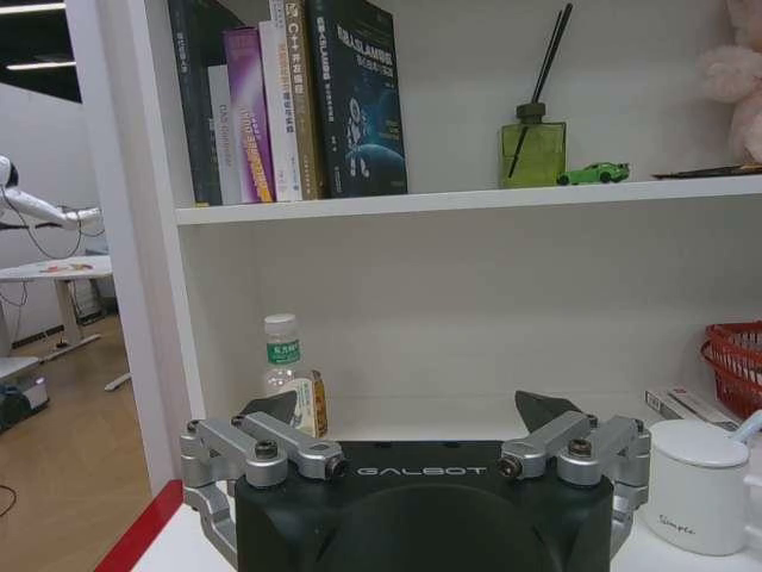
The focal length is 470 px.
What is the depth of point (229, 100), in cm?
53.8
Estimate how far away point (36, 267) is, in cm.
309.9
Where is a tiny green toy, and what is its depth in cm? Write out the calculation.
Pixel: (594, 173)
Edge pixels: (559, 175), (629, 171)
Span in pixels = √((629 − 559)² + (175 − 171)²) = 70 px
Actual span ≈ 8.1 cm
Distance from the camera = focal length × actual span / span in pixels = 470 × 8.1 / 70 = 54.4 cm
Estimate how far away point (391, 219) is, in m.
0.65
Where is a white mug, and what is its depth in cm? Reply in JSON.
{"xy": [703, 483], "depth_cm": 40.6}
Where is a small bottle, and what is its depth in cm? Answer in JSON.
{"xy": [283, 371], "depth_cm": 55.8}
